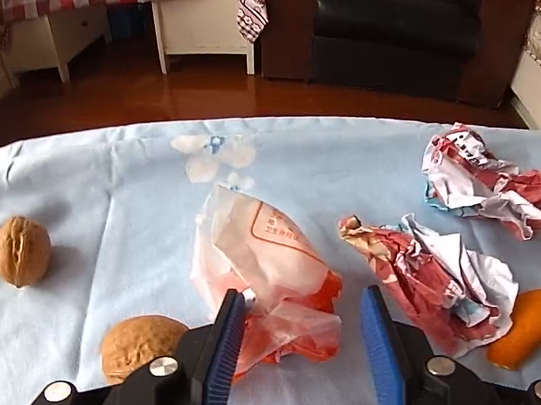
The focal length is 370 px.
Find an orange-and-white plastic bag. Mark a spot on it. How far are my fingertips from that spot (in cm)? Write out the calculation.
Where the fingertips would meet: at (301, 299), depth ≈ 13.1 cm
Orange-and-white plastic bag: at (249, 248), depth ≈ 12.9 cm
Forward = object depth - fingertip depth = 12.9 - 13.1 = -0.2 cm
Right of the fingertips ≈ -1.9 cm
Down from the fingertips ≈ -1.9 cm
Straight-line distance = √(forward² + right² + down²) = √((-0.2)² + (-1.9)² + (-1.9)²) = 2.7 cm
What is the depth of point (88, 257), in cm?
16.8
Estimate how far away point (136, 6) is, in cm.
150.7
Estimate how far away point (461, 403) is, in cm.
6.4
